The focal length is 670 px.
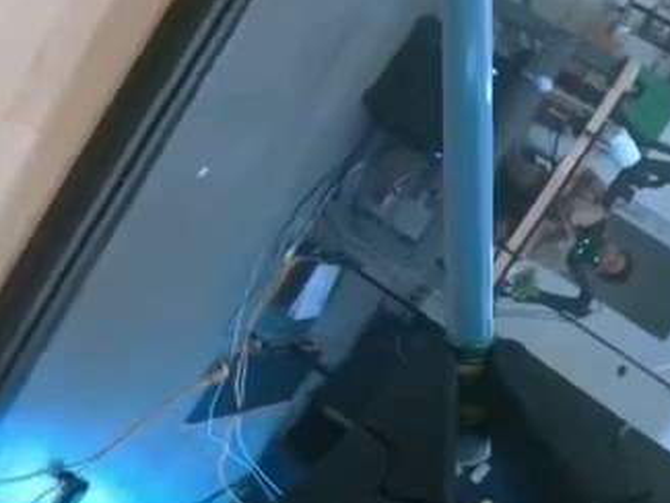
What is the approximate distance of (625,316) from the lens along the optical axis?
3.132 metres

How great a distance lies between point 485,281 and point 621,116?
2.984 m

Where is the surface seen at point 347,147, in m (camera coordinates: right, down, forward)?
(0.060, -0.447, 2.885)

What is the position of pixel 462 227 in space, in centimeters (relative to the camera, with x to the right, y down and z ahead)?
(1.8, -0.3, 9.3)

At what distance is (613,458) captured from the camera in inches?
2.48

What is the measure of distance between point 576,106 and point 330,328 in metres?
1.596

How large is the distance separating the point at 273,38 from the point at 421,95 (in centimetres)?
91.7

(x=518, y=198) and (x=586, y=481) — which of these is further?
(x=518, y=198)

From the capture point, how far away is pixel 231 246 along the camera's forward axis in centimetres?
253.7

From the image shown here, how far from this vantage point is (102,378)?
7.607ft

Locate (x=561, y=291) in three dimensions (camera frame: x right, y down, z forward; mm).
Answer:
(1111, 196, 3173)

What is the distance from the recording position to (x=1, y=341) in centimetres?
34.5

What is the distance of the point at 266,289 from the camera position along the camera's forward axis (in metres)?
3.033

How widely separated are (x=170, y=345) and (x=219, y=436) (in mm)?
1092

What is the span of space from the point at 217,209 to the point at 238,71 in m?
0.521

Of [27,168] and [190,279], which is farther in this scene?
[190,279]

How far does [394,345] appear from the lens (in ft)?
11.299

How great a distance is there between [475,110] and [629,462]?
0.163ft

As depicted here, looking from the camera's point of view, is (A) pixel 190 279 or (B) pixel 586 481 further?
(A) pixel 190 279

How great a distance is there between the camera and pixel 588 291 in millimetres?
3159

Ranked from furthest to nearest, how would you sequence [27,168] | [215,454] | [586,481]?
[215,454] > [27,168] > [586,481]

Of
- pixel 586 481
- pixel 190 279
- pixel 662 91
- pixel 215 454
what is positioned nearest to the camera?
pixel 586 481

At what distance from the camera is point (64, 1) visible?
0.904ft
